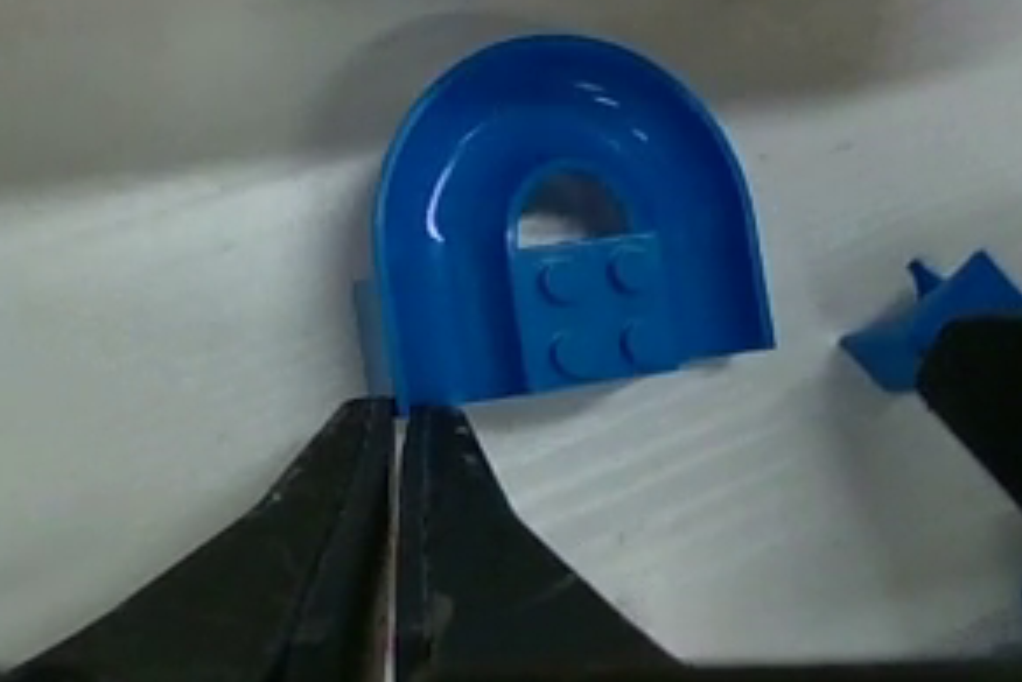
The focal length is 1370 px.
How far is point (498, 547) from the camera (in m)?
0.100
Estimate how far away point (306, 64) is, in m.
0.163
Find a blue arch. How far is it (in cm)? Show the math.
Position in the image: (484, 316)
Edges: (377, 240), (743, 179)
Span in the image = sqrt((743 - 377)^2 + (240 - 179)^2) = 371 px
Actual span: about 4.2 cm
Depth = focal length * actual span / span in the image = 1370 * 4.2 / 371 = 15.5 cm
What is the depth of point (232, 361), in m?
0.159
